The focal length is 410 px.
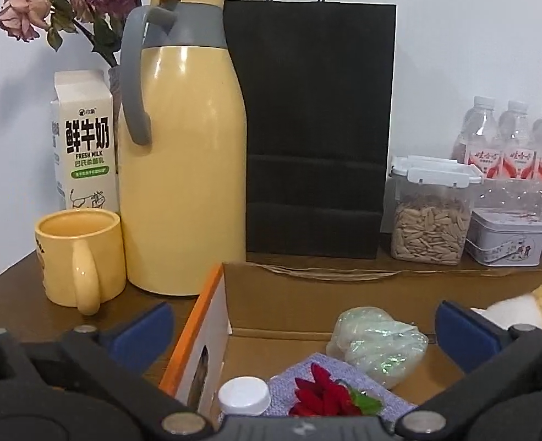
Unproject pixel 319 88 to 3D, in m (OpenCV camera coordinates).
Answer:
(0.057, -0.160, 0.477)

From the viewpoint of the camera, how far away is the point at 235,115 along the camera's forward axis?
1.307ft

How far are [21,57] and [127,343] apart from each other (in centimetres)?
72.4

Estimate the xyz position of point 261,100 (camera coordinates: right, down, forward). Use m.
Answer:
(-0.013, -0.148, 0.493)

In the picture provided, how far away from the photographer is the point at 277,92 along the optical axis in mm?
488

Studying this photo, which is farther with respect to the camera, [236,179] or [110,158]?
[110,158]

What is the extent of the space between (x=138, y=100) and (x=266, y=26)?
0.224 meters

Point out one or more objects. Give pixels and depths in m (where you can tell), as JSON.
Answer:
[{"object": "small bottle", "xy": [244, 395], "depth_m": 0.215}, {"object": "jar", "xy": [430, 214], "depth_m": 0.484}, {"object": "mug", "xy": [80, 259], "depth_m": 0.333}, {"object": "box", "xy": [220, 314]}, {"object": "jug", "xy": [182, 176], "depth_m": 0.379}, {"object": "paper bag", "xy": [319, 121], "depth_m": 0.488}]

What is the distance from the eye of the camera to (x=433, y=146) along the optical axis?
1.923 feet

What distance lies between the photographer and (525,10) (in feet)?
1.630

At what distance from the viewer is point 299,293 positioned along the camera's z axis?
1.086 ft

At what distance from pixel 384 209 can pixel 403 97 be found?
0.572 ft

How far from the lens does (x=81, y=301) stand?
1.079ft

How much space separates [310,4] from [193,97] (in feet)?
0.685

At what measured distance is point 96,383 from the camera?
2.88 inches

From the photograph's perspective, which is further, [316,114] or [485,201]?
[485,201]

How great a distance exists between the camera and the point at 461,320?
0.114 m

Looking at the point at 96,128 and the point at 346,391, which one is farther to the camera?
the point at 96,128
